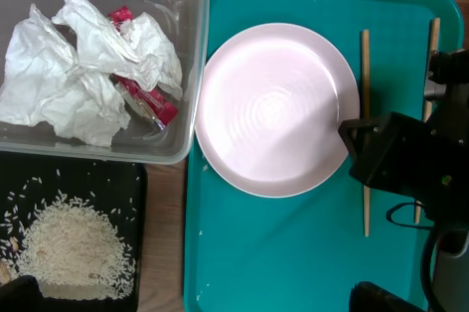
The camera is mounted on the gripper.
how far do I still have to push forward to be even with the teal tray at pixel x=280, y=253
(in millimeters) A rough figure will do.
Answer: In the gripper's forward direction, the gap from the tips to the teal tray measures 242 mm.
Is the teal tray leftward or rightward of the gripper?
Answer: With the gripper as reference, the teal tray sits to the right.
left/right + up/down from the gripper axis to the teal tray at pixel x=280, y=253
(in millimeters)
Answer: Aligning the claw with the teal tray at pixel x=280, y=253 in gripper coordinates takes 101 mm right and 182 mm down.
